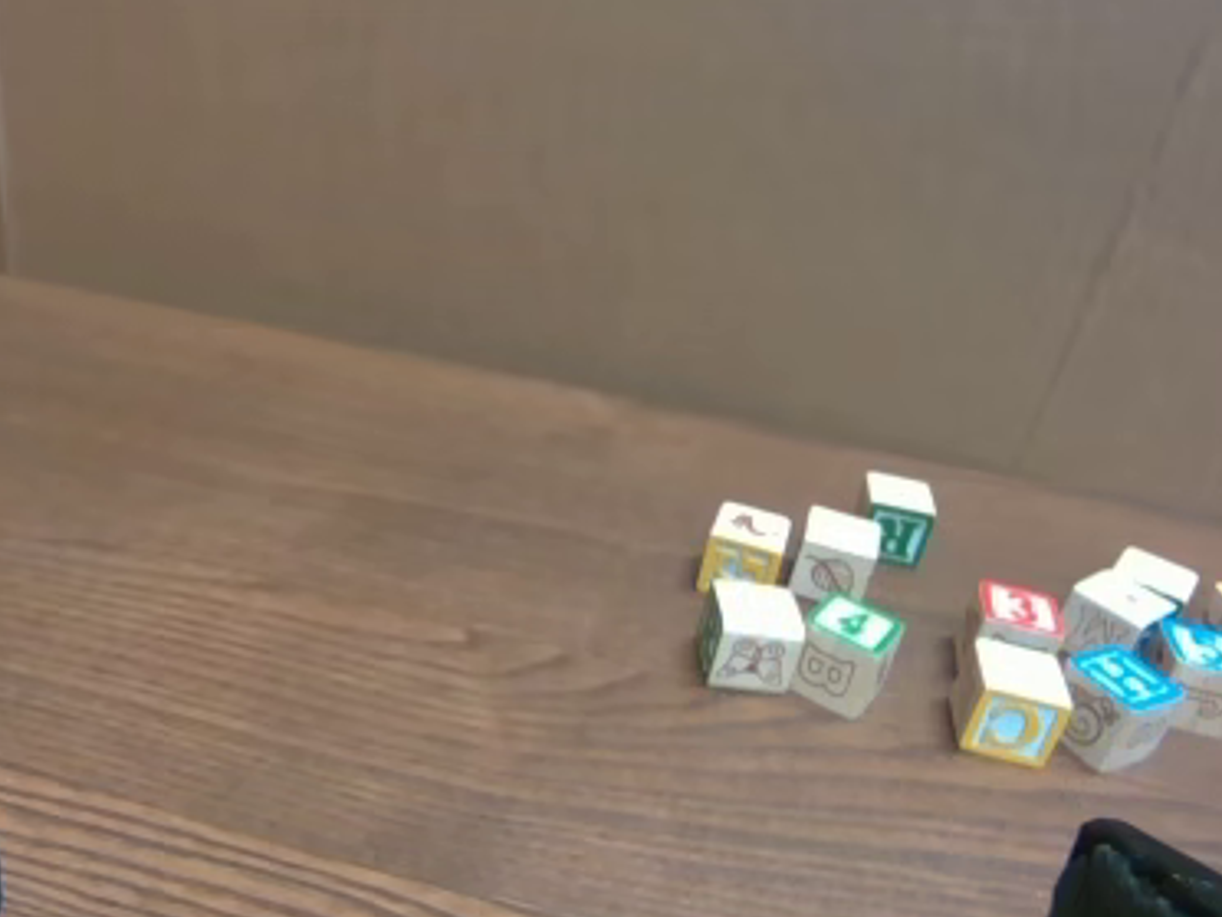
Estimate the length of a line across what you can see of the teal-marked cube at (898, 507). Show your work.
Actual size ≈ 3.8 cm
Endpoints: (888, 559), (905, 479)
Apparent size = √((905 − 888)² + (559 − 479)²) = 82 px
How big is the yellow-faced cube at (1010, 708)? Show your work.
Actual size ≈ 4.1 cm
Endpoints: (998, 756), (1026, 647)
Apparent size = √((1026 − 998)² + (756 − 647)²) = 113 px
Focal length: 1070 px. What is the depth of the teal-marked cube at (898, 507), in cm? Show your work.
Depth = focal length × actual size / apparent size = 1070 × 3.8 / 82 = 49.6 cm
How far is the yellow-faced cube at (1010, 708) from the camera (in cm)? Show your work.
Depth = focal length × actual size / apparent size = 1070 × 4.1 / 113 = 38.8 cm
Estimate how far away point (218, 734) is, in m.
0.35
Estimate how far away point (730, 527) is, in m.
0.45
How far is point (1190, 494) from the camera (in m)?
0.58
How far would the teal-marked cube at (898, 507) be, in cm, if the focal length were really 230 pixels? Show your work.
Depth = focal length × actual size / apparent size = 230 × 3.8 / 82 = 10.7 cm
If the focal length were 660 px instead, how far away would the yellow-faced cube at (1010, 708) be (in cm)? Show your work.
Depth = focal length × actual size / apparent size = 660 × 4.1 / 113 = 23.9 cm
